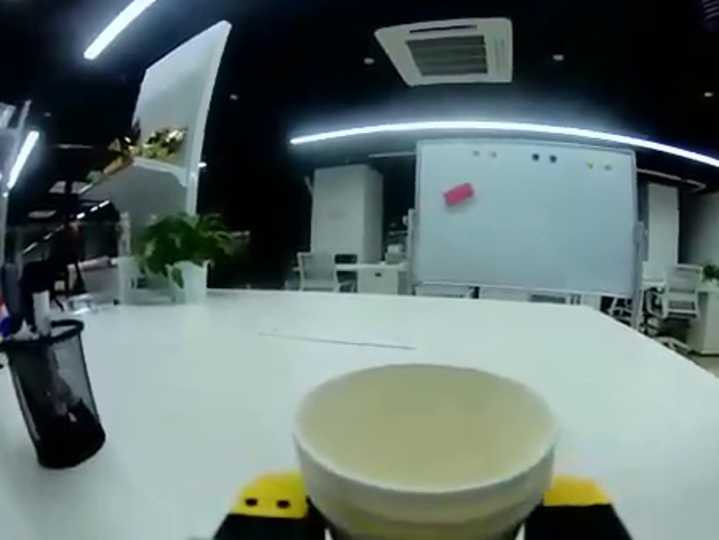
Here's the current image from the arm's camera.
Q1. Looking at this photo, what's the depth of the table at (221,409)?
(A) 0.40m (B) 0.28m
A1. B

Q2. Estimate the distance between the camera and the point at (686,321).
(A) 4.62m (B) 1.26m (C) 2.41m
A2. C

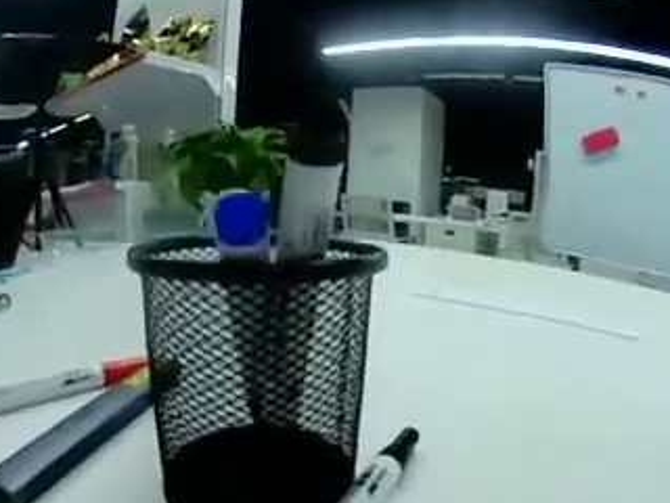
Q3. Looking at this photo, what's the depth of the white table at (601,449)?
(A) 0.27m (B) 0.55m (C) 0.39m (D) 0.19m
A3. D

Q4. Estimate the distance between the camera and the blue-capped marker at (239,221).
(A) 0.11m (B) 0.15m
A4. A

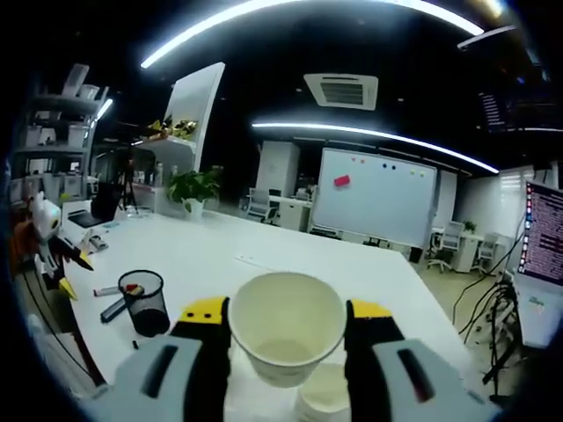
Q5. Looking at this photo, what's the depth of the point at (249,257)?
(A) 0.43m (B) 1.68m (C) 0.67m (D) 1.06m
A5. C

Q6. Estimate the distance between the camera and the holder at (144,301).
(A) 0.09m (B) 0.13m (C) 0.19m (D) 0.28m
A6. C

